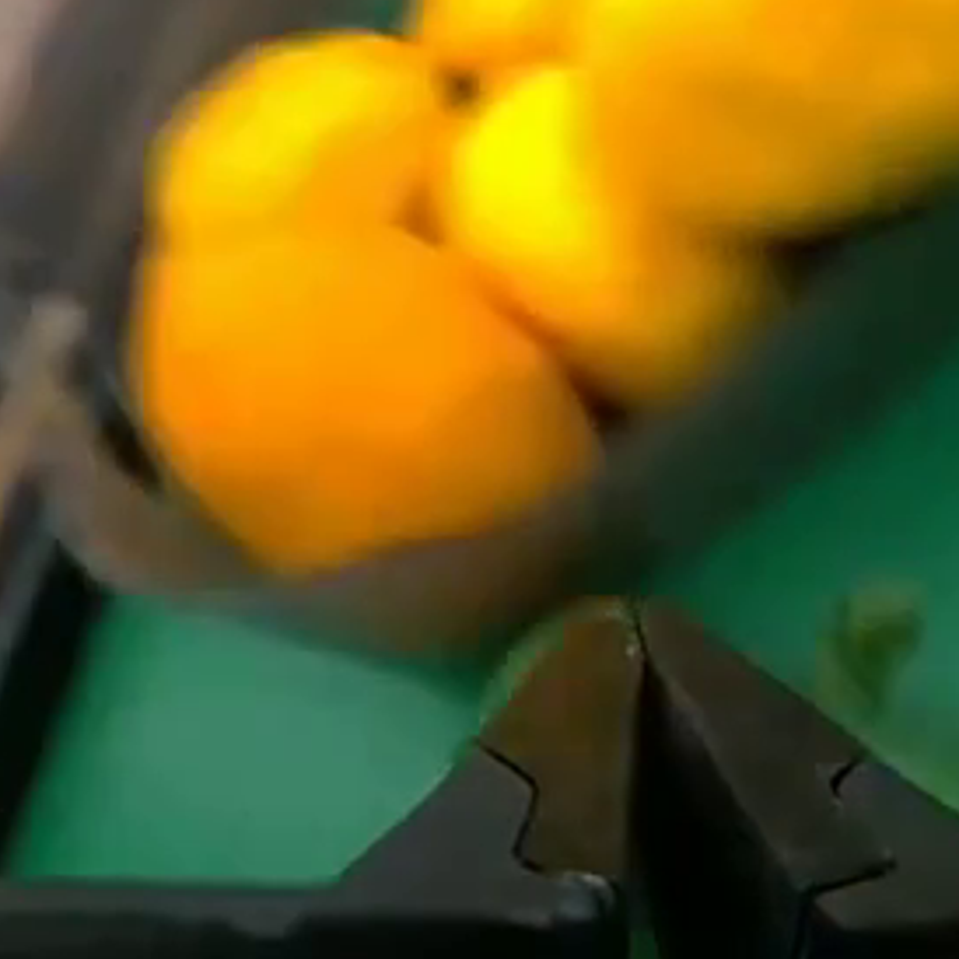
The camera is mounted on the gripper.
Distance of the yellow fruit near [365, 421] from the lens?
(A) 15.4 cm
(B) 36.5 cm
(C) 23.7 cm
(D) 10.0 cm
(A)
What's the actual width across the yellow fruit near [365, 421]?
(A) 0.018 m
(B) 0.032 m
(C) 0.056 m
(C)
